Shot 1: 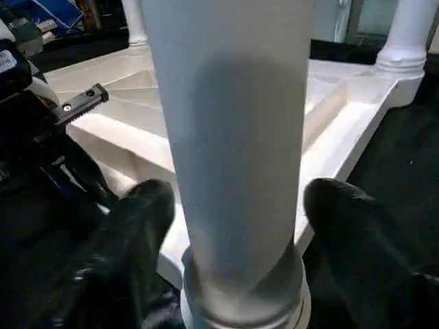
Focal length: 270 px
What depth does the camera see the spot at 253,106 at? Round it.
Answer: In this image, the depth of the spot at 253,106 is roughly 0.05 metres.
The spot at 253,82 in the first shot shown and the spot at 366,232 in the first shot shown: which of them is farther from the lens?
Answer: Out of the spot at 253,82 in the first shot shown and the spot at 366,232 in the first shot shown, the one further from the camera is the spot at 366,232 in the first shot shown.
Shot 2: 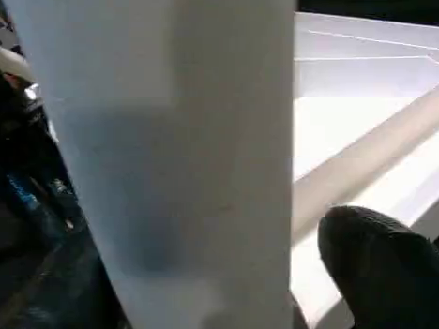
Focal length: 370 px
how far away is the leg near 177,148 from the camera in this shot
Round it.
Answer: The distance between the lens and the leg near 177,148 is 0.04 metres.
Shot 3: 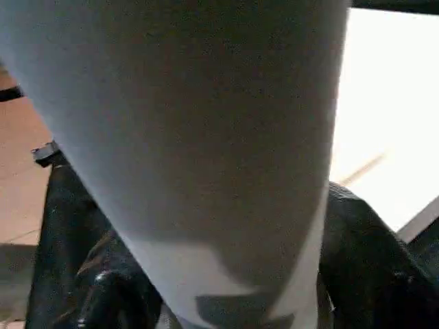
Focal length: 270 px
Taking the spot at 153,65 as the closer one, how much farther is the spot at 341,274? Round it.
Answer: Along the optical axis, the spot at 341,274 lies beyond the spot at 153,65 by 0.04 metres.
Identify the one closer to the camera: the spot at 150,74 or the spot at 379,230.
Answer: For the spot at 150,74 versus the spot at 379,230, closer to the camera is the spot at 150,74.
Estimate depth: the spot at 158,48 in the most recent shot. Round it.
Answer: From where the picture was taken, the spot at 158,48 in the most recent shot is about 0.03 metres away.
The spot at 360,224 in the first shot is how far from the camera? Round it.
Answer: The distance between the lens and the spot at 360,224 in the first shot is 0.07 metres.
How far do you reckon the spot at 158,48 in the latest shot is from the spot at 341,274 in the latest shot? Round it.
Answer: Measured point to point, the spot at 158,48 in the latest shot and the spot at 341,274 in the latest shot are 0.07 metres apart.
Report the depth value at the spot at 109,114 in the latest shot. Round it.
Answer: The camera sees the spot at 109,114 in the latest shot at a depth of 0.04 metres.
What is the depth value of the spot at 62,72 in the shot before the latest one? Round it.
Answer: The spot at 62,72 in the shot before the latest one appears at a camera distance of 0.04 metres.
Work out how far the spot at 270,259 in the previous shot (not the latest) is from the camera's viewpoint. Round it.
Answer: From the lens, the spot at 270,259 in the previous shot (not the latest) is about 0.06 metres away.
